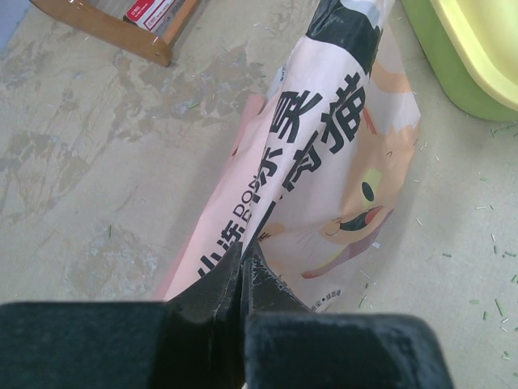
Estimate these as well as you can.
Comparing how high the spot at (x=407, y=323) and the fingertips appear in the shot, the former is lower.
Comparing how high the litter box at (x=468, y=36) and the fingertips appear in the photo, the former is higher.
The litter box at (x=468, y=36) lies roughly 0.224 m from the fingertips.
